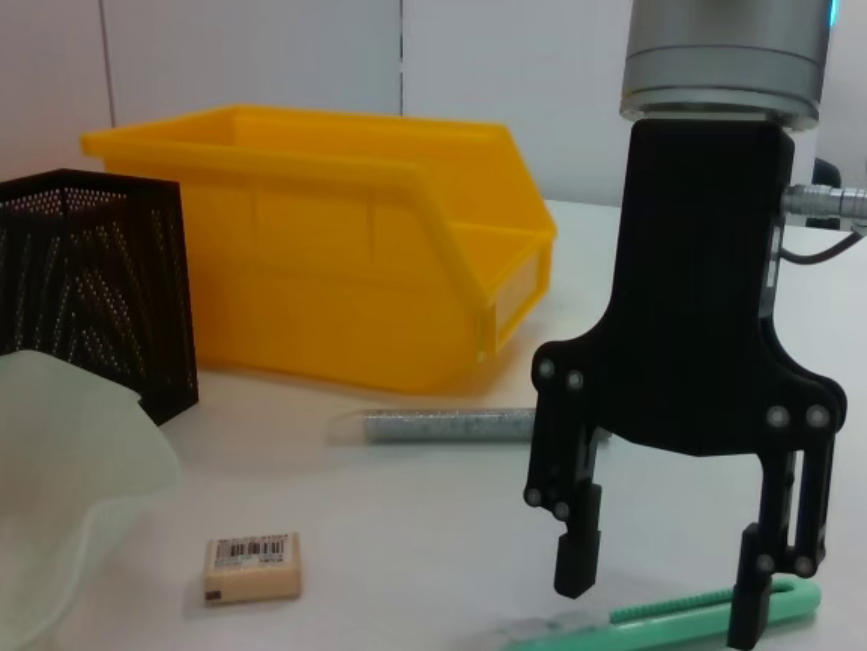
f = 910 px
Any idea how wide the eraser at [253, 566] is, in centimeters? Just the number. 2.1
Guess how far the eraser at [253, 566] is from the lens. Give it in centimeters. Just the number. 30.7
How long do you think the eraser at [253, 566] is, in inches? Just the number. 1.2
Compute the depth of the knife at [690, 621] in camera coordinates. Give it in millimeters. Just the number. 294
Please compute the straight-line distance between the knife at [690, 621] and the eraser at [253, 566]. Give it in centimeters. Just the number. 14.3
